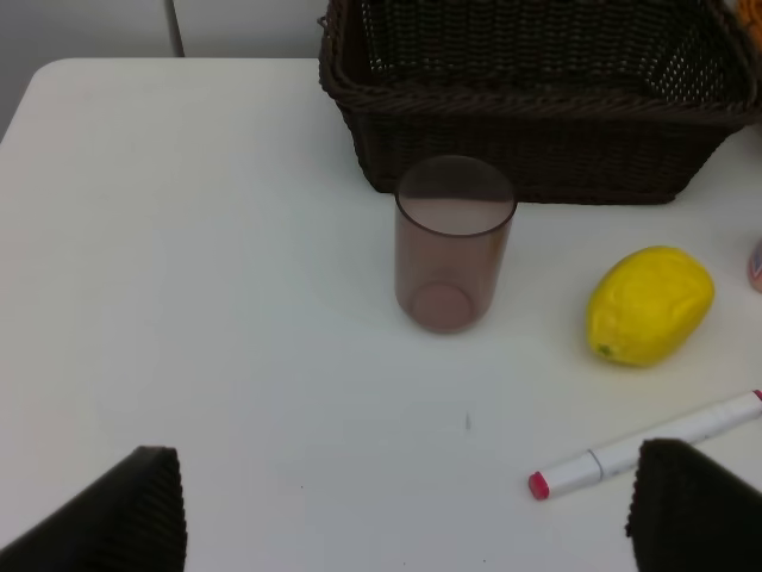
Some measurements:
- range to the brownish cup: 38.2 cm
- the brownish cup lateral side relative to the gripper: right
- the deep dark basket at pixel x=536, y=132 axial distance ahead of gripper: 36.9 cm
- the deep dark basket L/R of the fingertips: right
